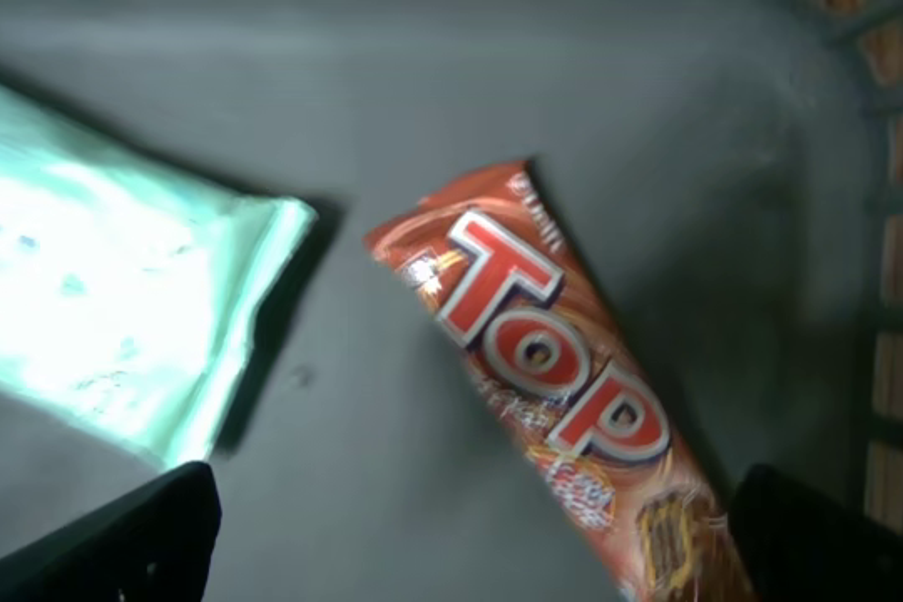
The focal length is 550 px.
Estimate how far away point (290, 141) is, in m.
0.16
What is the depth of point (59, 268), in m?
0.14
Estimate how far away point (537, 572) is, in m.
0.18
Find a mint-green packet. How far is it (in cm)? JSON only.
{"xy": [109, 261], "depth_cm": 13.9}
